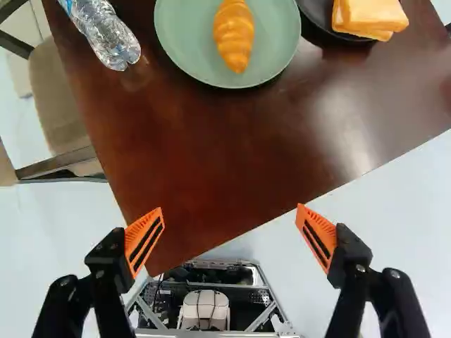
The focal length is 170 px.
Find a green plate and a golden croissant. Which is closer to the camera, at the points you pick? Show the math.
Green plate: at (278, 41), depth ≈ 30.2 cm
Golden croissant: at (235, 36), depth ≈ 26.1 cm
Compare the depths: 26.1 < 30.2
Closer: golden croissant
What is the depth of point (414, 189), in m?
1.087
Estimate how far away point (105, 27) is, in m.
0.233
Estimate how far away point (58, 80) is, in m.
0.501
